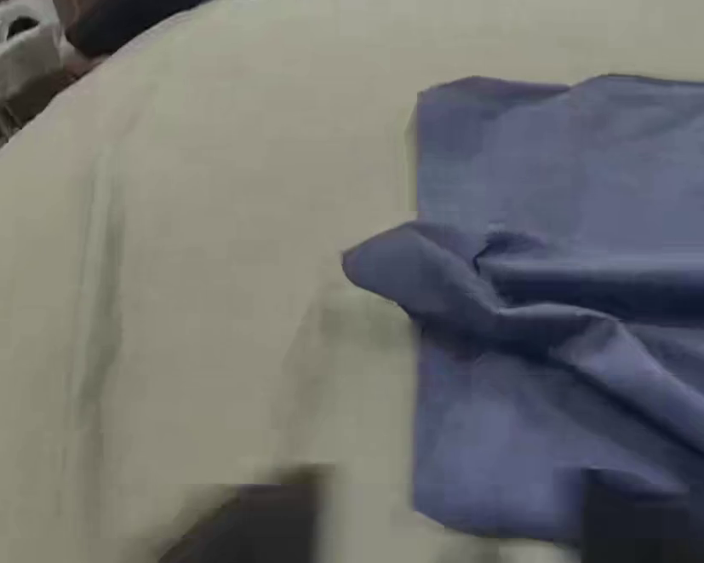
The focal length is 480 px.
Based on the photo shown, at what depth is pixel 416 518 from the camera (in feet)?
0.462

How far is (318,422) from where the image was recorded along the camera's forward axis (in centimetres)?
17.6

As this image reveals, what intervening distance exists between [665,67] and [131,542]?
462 millimetres

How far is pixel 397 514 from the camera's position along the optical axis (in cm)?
14.3

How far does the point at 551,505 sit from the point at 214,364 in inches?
5.83

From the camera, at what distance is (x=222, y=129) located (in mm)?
393

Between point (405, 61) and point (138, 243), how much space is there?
10.91 inches

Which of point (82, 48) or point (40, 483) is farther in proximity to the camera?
point (82, 48)

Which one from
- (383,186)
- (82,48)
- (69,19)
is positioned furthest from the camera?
(69,19)

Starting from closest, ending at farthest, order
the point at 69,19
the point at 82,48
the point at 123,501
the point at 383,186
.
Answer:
the point at 123,501 < the point at 383,186 < the point at 82,48 < the point at 69,19

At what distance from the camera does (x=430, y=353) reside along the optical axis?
183 millimetres

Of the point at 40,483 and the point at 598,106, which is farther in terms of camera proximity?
the point at 598,106

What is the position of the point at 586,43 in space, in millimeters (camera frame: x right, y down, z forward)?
(208, -221, 372)

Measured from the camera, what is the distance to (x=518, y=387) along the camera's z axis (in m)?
0.162

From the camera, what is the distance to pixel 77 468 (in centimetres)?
18.7

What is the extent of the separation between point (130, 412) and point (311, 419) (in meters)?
0.088

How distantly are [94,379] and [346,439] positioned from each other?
13.8 cm

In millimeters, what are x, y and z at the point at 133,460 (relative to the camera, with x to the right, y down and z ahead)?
(-93, 73, 184)

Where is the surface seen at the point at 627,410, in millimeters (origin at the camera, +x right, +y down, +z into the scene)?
(92, 45, 142)

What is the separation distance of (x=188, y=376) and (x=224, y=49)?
0.541 m

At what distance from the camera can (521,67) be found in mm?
356

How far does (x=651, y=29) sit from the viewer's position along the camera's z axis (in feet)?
1.247

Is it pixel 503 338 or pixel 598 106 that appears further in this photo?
pixel 598 106
